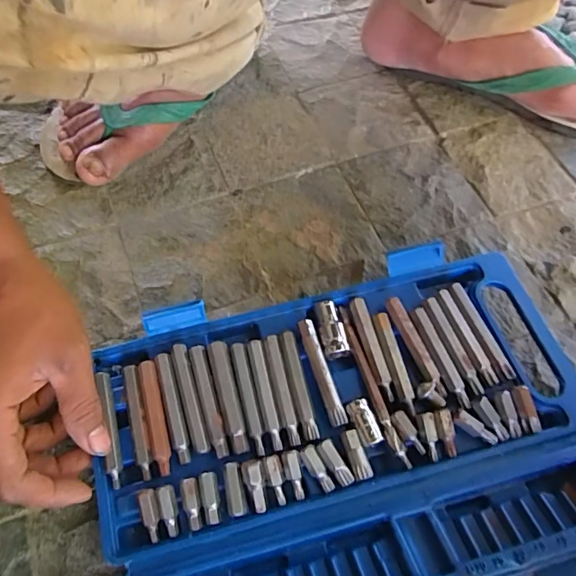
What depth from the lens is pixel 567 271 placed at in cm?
40.8

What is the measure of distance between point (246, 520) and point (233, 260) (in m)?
0.196

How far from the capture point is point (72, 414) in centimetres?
26.4

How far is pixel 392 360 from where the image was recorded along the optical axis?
0.326 metres

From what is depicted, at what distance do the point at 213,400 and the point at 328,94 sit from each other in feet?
1.090

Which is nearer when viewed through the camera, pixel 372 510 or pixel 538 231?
pixel 372 510

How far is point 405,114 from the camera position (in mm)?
489

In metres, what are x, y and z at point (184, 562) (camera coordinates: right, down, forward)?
(-0.059, 0.155, 0.261)

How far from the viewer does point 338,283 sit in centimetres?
38.9

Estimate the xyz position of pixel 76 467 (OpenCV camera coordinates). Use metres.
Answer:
(-0.131, 0.111, 0.282)

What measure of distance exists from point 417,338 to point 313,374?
7.6 cm

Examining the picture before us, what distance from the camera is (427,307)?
347 millimetres

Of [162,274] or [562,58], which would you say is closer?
[162,274]

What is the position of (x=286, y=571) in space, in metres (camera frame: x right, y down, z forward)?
(-0.001, 0.158, 0.264)

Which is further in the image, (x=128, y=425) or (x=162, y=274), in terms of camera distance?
(x=162, y=274)

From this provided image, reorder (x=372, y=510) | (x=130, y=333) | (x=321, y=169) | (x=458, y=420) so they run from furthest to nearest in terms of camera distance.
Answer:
(x=321, y=169)
(x=130, y=333)
(x=458, y=420)
(x=372, y=510)

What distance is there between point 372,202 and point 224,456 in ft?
0.824

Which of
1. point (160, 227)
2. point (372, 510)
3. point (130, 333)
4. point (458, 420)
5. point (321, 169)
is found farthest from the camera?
point (321, 169)

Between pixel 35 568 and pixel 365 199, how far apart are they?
1.202 ft

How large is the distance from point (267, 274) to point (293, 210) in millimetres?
69

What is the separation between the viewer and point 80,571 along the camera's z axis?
274 millimetres

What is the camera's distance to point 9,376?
0.239 metres

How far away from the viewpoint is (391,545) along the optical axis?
0.278m
